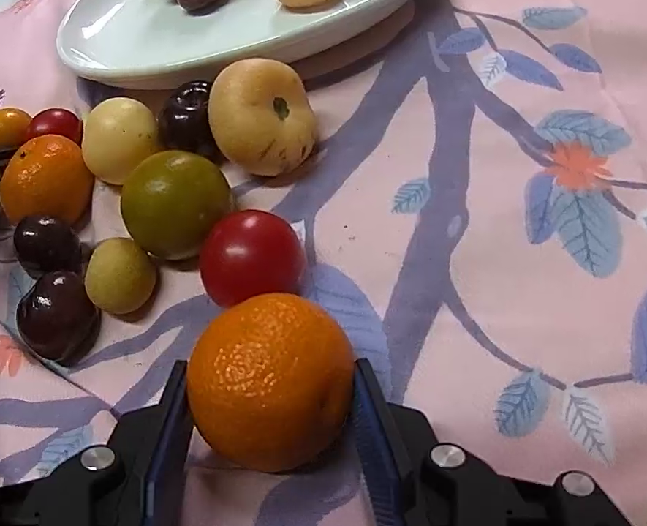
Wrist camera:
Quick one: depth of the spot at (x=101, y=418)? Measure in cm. 12.4
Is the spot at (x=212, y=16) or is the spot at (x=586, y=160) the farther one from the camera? spot at (x=212, y=16)
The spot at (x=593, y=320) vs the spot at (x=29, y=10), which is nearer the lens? spot at (x=593, y=320)
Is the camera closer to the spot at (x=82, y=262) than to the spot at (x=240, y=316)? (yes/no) no
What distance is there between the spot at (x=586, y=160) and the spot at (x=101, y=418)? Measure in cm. 19.6
